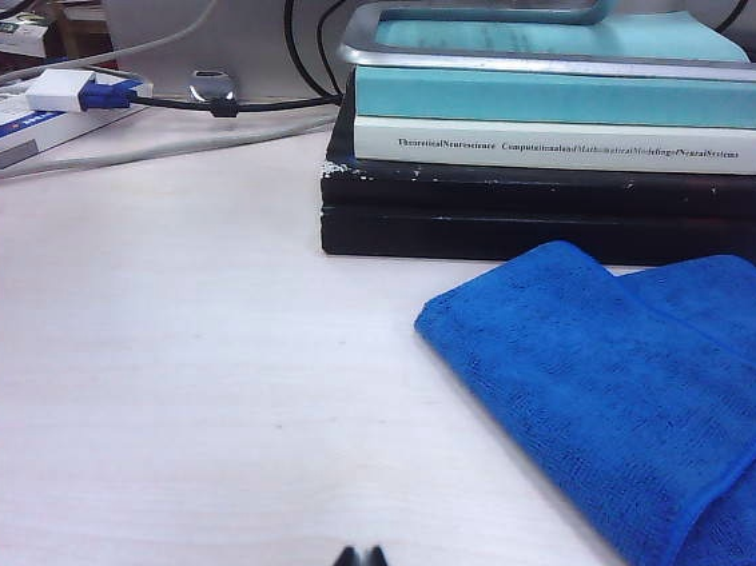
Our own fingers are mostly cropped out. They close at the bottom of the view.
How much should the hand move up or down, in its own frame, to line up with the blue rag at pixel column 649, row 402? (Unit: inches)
Down 3.6in.

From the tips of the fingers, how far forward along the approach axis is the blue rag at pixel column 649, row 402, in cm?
15.2cm.

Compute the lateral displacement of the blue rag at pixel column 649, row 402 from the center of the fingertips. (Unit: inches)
Right 4.3in.

